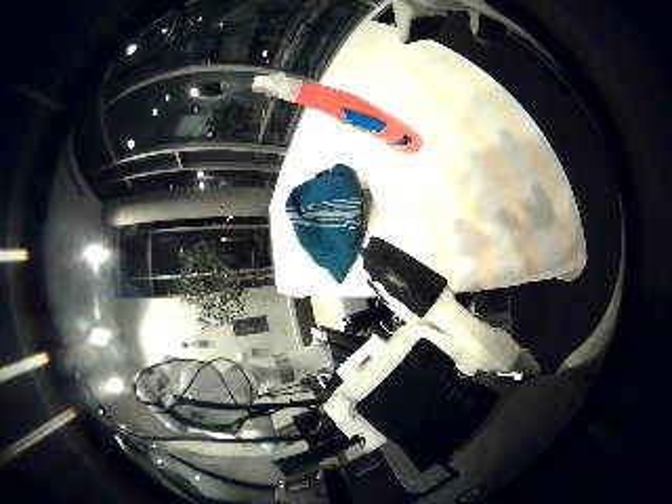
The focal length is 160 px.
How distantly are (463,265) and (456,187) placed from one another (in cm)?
11.6

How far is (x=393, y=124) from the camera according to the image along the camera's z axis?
182 millimetres

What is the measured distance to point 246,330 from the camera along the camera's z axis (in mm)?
2484

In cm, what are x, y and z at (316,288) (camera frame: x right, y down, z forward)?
(-8.2, 16.8, 63.8)

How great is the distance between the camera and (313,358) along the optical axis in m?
0.41

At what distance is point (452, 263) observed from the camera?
0.684ft

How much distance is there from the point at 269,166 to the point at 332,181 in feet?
8.48

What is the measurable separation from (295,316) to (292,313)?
0.303ft

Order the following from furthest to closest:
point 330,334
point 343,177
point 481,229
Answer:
point 330,334, point 343,177, point 481,229

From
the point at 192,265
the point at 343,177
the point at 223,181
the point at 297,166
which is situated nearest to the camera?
the point at 343,177

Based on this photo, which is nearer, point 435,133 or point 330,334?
point 435,133

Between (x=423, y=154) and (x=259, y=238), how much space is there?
3566 mm

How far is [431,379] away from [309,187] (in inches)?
19.15

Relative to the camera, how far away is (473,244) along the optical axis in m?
0.18

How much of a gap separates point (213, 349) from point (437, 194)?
3537mm

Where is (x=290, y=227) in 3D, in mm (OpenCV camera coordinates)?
(-268, -118, 922)

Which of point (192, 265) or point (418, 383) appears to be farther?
point (192, 265)

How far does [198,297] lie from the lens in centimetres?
167.1

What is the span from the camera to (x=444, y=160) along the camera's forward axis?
0.665 ft

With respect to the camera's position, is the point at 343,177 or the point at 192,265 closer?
the point at 343,177

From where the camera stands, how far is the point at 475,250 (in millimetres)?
177

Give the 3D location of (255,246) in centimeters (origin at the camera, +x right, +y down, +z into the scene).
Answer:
(-174.4, -2.3, 321.0)

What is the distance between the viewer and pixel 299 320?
111.95 inches
